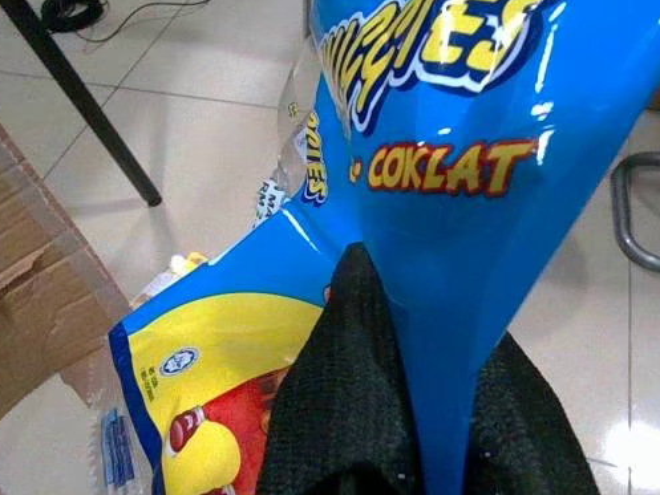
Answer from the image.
Prompt: Compute the depth of point (646, 197) in camera coordinates. Answer in mm. A rough figure will do. Number only.
Response: 928

Prompt: please estimate depth for point (400, 260)
Answer in mm. A rough figure will do. Number only.
Response: 69

Prompt: From this vantage point, how far off is point (630, 325) in mm? A rough figure will do. Number only.
Response: 815

Prompt: Would you say point (430, 443) or point (644, 437) is farther from the camera?
Response: point (644, 437)

Prompt: closer to camera: point (15, 227) or point (651, 459)?
Response: point (15, 227)

